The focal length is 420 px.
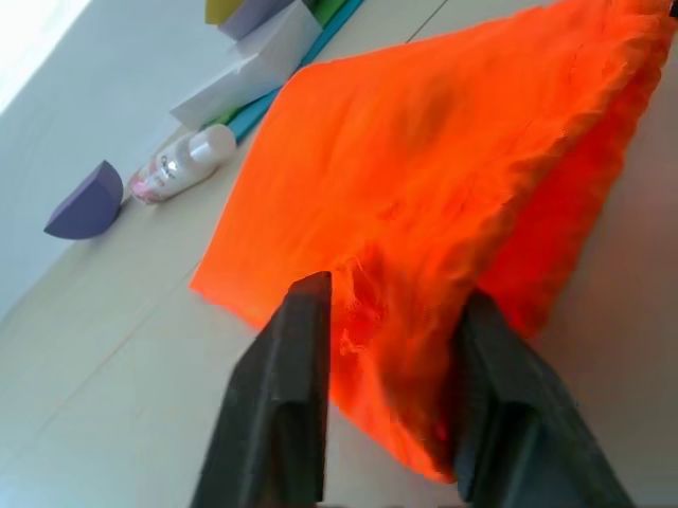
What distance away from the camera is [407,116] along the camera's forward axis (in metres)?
0.141

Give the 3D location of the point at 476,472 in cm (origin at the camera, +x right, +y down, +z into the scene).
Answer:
(2.4, 3.8, 7.3)

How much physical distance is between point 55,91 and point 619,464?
843mm

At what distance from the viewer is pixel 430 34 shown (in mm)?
236

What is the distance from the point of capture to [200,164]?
1.121ft

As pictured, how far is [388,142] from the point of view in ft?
0.466

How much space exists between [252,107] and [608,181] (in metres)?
0.331

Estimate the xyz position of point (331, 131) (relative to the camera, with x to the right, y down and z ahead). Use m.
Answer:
(-0.003, -0.052, 0.174)

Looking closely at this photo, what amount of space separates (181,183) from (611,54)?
12.99 inches

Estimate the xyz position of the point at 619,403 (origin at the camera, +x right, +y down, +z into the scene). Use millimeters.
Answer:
(55, 29, 82)

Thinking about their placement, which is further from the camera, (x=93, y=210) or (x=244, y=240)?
(x=93, y=210)

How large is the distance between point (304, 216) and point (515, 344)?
11.6 cm

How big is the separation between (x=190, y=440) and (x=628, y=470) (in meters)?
0.147

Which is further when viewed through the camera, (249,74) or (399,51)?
(249,74)

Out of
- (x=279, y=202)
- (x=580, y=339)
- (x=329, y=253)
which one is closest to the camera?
(x=580, y=339)

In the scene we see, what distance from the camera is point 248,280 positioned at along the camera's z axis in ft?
0.665

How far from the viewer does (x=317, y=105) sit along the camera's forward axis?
19.3cm

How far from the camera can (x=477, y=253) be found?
0.283 ft

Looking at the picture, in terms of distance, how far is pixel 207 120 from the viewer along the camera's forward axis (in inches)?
17.69

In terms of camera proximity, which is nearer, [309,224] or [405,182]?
[405,182]

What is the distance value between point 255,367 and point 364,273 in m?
0.047

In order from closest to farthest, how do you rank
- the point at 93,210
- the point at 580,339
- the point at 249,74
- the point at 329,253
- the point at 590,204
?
the point at 580,339, the point at 590,204, the point at 329,253, the point at 249,74, the point at 93,210

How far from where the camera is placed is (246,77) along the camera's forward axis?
36.6 centimetres
